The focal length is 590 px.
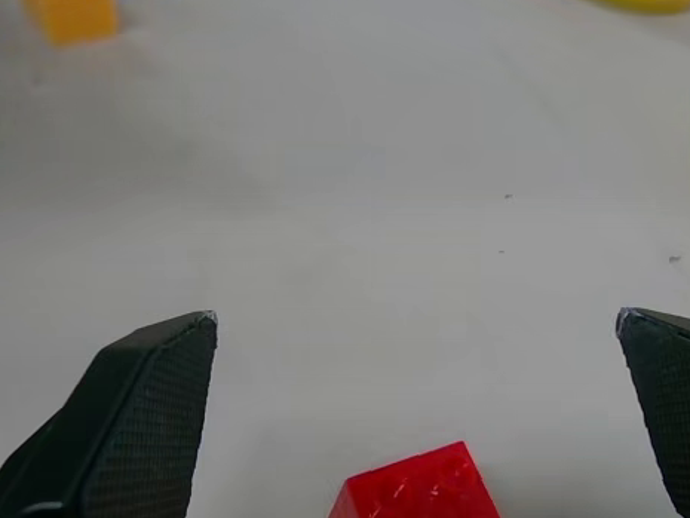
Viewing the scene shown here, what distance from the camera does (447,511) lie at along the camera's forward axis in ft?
0.41

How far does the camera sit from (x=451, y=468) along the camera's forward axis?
5.07 inches

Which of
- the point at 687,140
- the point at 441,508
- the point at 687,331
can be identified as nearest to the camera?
the point at 687,331

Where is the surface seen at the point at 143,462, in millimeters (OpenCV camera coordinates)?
(-24, 24, 69)

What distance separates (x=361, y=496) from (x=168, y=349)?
0.206 feet

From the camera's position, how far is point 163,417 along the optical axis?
77 millimetres

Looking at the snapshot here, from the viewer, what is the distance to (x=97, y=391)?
0.07 m

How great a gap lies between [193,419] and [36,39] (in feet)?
0.77

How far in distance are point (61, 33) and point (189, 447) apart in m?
0.23

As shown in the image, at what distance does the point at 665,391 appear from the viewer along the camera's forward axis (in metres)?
0.09

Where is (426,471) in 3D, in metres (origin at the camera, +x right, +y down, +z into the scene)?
(0.018, 0.046, 0.128)

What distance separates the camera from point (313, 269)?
204 millimetres

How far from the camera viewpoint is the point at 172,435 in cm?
8.0

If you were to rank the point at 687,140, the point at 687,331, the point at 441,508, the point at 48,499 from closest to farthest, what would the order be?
the point at 48,499 < the point at 687,331 < the point at 441,508 < the point at 687,140

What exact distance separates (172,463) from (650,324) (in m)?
0.07

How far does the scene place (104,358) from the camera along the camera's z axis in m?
0.07

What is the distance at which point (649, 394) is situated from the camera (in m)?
0.09

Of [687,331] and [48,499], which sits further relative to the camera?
[687,331]

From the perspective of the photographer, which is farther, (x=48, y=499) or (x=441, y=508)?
(x=441, y=508)

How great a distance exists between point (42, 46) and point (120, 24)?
3.9cm

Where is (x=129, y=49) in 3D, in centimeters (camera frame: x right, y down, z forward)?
(-9.6, -9.4, 26.8)
